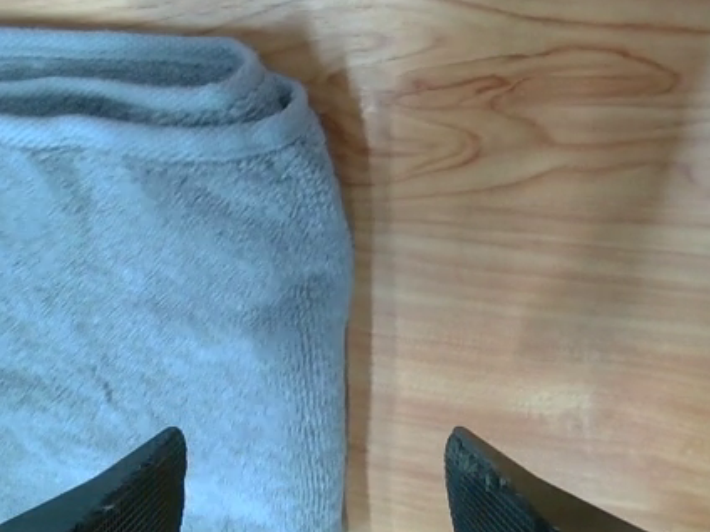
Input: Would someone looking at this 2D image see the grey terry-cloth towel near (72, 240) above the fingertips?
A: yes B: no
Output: A
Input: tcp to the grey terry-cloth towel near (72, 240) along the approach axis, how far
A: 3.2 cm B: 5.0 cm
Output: B
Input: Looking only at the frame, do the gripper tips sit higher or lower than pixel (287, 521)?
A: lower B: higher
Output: B
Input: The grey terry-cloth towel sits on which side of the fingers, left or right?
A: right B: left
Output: B
